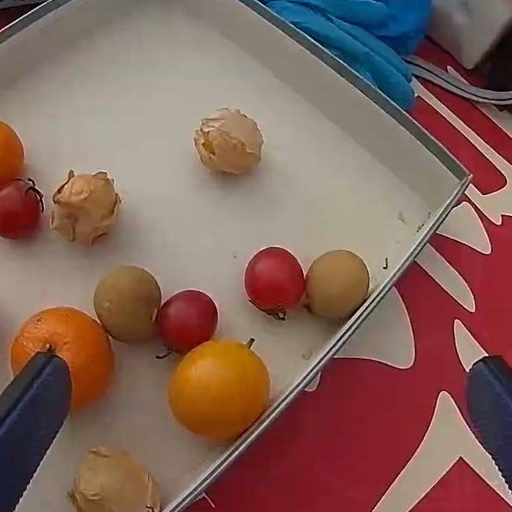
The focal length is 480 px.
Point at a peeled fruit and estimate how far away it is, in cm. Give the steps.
Pixel: (126, 293)
Opposite edges: (118, 340), (134, 266)
Apparent span = sqrt((134 - 118)^2 + (340 - 266)^2) = 76 px
True span ≈ 2.8 cm
Distance = focal length * true span / apparent span = 480 * 2.8 / 76 = 17.7 cm
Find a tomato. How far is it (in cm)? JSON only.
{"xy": [15, 210], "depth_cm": 17.2}
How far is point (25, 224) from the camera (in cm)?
17.6
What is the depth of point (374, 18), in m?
0.229
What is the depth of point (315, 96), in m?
0.231
